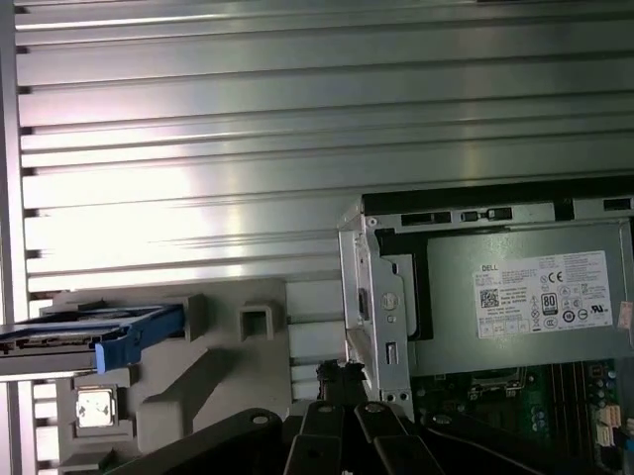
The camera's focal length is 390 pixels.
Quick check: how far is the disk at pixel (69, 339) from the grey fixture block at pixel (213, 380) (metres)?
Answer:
I'd say 0.137 metres.
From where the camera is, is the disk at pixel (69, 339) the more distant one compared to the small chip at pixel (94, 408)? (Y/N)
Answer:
N
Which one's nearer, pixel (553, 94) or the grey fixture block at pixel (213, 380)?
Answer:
It's the grey fixture block at pixel (213, 380).
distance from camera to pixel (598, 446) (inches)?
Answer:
14.0 inches from the camera.
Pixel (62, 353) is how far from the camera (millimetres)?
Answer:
Approximately 215 millimetres.
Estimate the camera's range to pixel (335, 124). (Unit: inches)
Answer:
14.9 inches from the camera.
